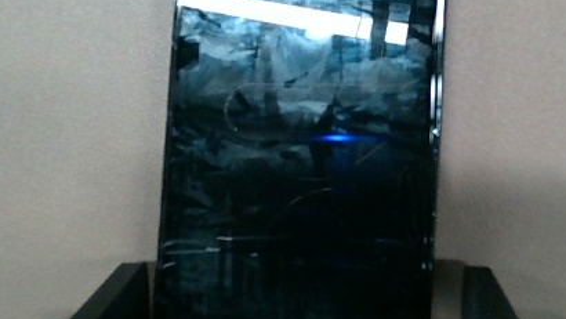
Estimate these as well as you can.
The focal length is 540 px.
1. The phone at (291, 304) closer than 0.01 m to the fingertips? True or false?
false
